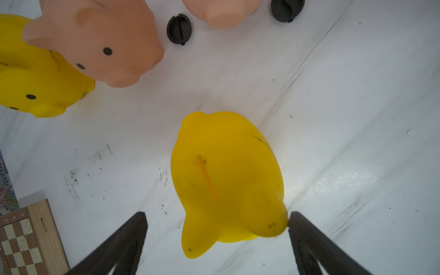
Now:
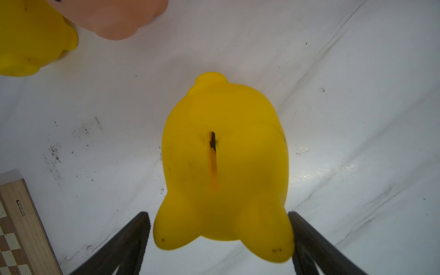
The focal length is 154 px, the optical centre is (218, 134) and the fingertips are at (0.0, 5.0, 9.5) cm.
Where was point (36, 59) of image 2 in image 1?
[64, 104]
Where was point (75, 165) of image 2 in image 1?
[90, 186]
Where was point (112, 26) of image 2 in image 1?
[120, 81]
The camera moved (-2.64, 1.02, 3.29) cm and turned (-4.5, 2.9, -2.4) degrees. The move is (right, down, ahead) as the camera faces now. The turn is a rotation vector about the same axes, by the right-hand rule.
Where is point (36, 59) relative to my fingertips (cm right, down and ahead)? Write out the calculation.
Match in image 1: (64, 104)
Lens distortion: small, but non-square pixels can throw off triangulation
Estimated depth ≈ 17.1 cm
Right of the camera ≈ -20.2 cm
Down from the camera ≈ -7.7 cm
Offset = (right, down, depth) - fingertips = (-20.2, -7.7, 17.1) - (0.0, 5.0, 9.5) = (-20.2, -12.7, 7.6) cm
Is that point where the fingertips would close? no
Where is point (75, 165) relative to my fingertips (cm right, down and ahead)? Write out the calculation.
Match in image 1: (90, 186)
Lens distortion: small
With the camera's turn undone = (90, 186) rotated by (4.5, -2.9, 2.4) degrees = (77, 169)
Shift in y = 169 - 165 = 4 px, too small to triangulate
Estimated depth ≈ 23.2 cm
Right of the camera ≈ -21.5 cm
Down from the camera ≈ 4.5 cm
Offset = (right, down, depth) - fingertips = (-21.5, 4.5, 23.2) - (0.0, 5.0, 9.5) = (-21.5, -0.5, 13.7) cm
Is that point where the fingertips would close? no
